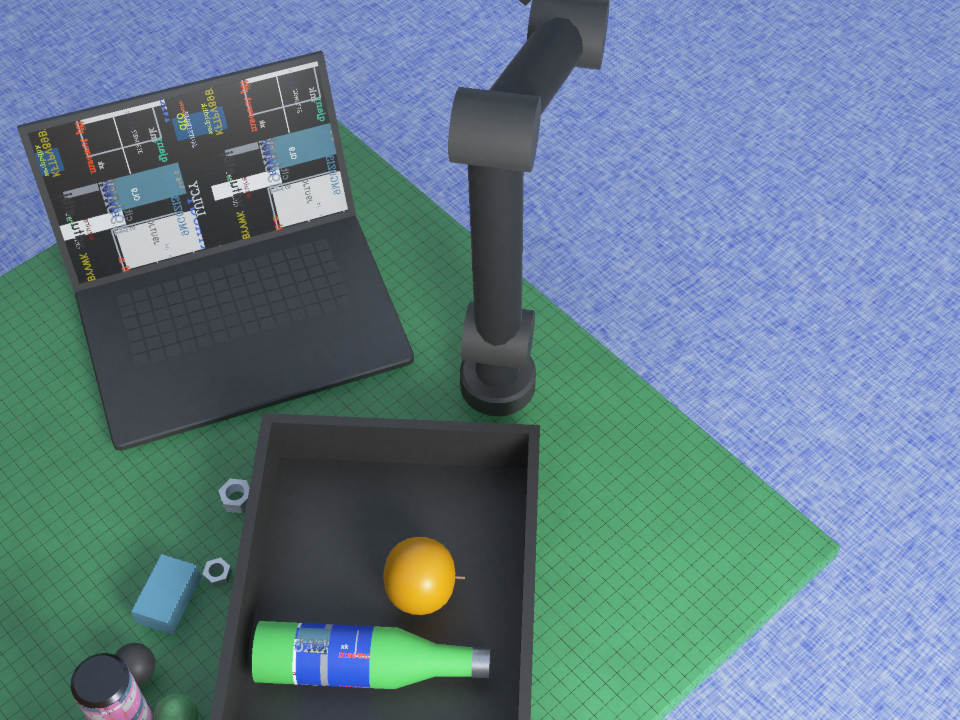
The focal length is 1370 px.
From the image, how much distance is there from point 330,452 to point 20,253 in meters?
1.280

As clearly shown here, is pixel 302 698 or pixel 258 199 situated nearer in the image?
pixel 302 698

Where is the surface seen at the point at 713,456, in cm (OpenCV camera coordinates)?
(26.1, 10.8, 153.6)

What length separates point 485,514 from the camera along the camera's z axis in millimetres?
1490

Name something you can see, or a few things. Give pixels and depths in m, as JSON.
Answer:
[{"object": "bottle", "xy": [357, 656], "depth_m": 1.334}, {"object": "laptop", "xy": [214, 248], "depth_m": 1.690}]

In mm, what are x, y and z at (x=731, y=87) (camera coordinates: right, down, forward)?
(514, -557, 2806)

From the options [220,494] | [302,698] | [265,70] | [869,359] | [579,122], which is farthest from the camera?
[579,122]

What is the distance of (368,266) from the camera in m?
1.681

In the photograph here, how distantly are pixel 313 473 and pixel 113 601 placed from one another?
251 mm

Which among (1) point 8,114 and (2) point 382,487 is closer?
(2) point 382,487

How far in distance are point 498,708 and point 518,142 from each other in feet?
1.856

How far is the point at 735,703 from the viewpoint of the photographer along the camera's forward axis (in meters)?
2.044

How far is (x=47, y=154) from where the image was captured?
5.122 feet

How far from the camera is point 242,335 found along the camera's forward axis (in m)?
1.619

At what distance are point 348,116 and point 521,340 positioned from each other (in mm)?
1403

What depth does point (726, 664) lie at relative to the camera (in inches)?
81.89

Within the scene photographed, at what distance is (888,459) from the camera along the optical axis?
2.290 m

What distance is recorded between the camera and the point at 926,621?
6.955ft
